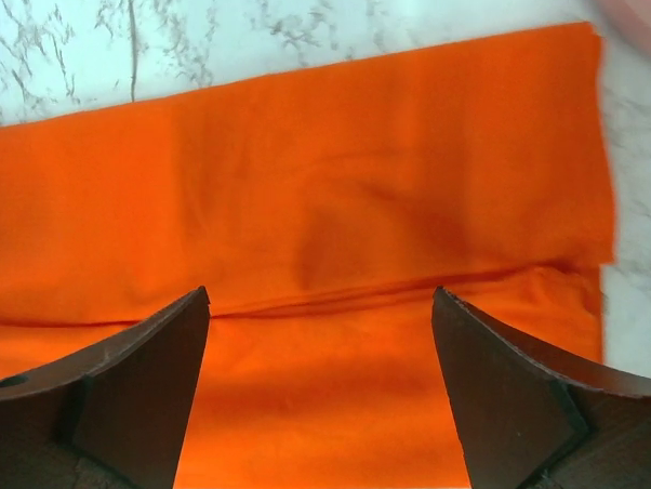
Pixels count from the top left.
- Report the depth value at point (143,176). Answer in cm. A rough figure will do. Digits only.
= 22
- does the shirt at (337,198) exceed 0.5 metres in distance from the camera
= Nope.
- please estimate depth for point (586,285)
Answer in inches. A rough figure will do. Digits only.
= 7
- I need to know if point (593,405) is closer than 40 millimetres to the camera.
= Nope.
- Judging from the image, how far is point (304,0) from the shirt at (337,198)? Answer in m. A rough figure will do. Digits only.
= 0.10
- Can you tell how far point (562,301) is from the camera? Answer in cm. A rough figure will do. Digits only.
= 19
